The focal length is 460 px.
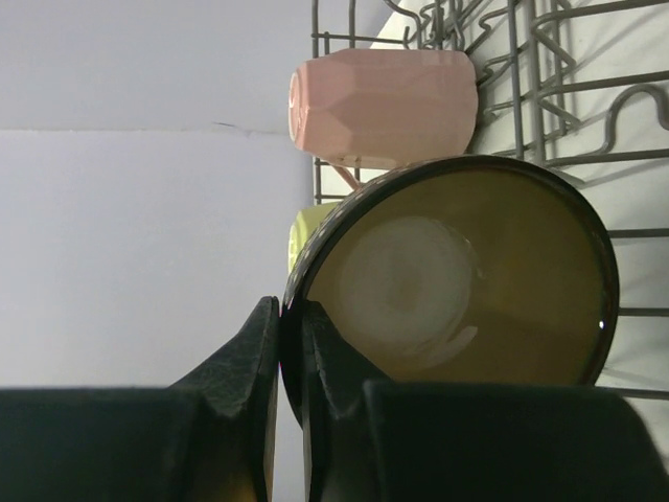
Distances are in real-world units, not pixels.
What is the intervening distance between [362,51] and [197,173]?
595 mm

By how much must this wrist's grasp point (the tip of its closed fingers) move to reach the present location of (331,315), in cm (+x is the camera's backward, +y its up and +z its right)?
(-0.6, -0.4, 1.3)

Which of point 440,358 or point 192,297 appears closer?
point 440,358

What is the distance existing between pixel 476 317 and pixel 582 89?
0.428 ft

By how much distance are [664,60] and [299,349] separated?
0.602 ft

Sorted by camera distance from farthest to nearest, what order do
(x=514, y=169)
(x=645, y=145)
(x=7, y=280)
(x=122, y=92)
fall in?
(x=7, y=280) → (x=122, y=92) → (x=645, y=145) → (x=514, y=169)

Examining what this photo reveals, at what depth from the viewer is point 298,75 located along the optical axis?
29.1 centimetres

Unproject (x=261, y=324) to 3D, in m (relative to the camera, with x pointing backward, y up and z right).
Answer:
(-0.113, -0.018, -0.018)

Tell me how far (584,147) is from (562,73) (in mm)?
42

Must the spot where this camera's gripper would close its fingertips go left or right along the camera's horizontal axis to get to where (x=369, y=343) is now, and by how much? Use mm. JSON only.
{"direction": "right", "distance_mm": 27}

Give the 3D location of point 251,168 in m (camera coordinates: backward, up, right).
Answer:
(-0.845, 0.154, -0.158)

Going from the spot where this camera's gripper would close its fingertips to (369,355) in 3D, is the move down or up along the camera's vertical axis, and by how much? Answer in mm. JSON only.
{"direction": "down", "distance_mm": 19}

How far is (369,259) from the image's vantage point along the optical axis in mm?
160

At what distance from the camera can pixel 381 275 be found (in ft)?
0.535

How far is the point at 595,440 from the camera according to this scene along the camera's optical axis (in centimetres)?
3.3

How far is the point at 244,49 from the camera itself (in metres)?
0.562

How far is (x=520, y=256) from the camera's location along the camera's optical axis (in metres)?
0.161

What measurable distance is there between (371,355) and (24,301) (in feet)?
2.613

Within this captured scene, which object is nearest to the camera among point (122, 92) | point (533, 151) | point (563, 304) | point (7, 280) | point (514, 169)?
point (514, 169)

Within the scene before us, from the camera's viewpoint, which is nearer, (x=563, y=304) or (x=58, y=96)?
(x=563, y=304)

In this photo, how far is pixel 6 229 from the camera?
0.739 meters

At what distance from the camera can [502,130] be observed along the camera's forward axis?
28.7 centimetres

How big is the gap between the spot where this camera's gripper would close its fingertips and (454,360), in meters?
0.067

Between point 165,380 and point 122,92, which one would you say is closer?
point 122,92

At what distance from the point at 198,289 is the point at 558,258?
0.730 meters

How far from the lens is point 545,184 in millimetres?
142

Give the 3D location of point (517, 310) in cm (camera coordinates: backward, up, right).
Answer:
(-16.9, -2.1, 6.6)
